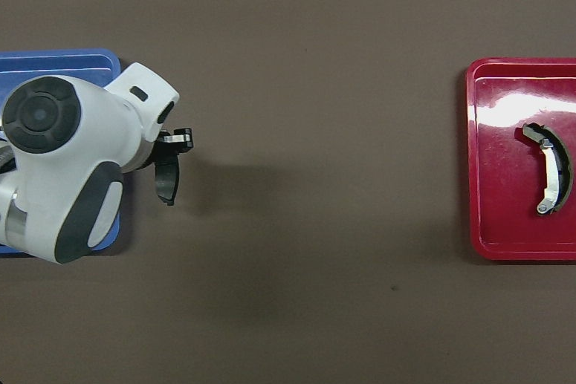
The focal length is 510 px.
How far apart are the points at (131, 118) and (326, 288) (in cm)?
44.7
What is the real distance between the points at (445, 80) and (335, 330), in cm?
46.0
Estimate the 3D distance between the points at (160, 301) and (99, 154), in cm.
43.0
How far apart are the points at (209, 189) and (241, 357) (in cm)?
27.6
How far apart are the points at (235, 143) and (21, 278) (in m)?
0.415
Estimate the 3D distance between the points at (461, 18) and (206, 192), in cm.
53.4
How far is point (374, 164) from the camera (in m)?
0.854
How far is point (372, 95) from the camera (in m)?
0.876
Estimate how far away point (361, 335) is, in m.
0.825
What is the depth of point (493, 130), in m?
0.861
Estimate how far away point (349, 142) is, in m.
0.861
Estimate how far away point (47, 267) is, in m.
0.839
